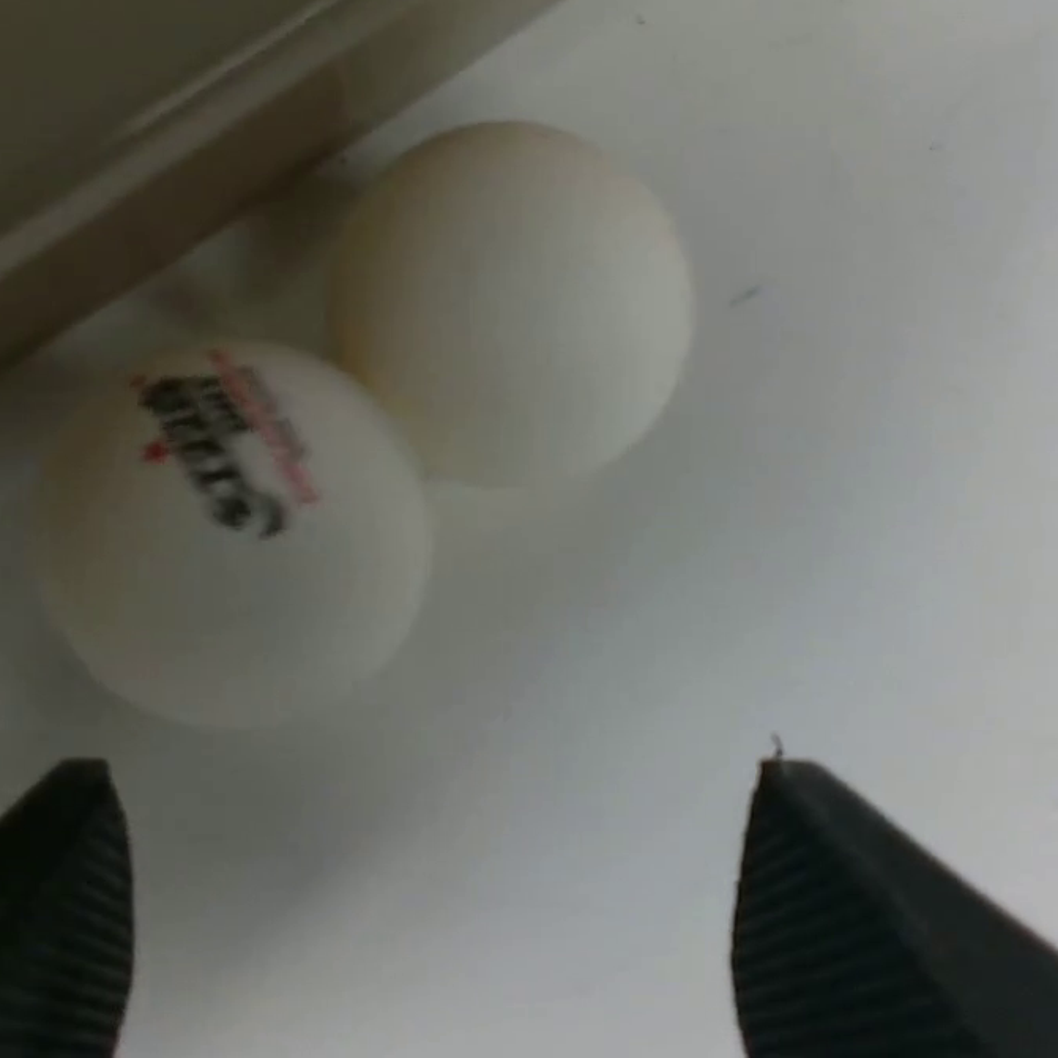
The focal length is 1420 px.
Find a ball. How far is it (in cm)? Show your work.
Pixel: (230, 484)
Endpoints: (58, 626), (405, 441)
Size in the image = √((405 - 58)² + (626 - 441)²) = 393 px
Real size ≈ 3.9 cm
Distance = focal length × real size / size in the image = 1420 × 3.9 / 393 = 14.1 cm
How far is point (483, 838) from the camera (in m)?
0.162
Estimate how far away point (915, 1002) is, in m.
0.085
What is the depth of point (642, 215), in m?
0.157
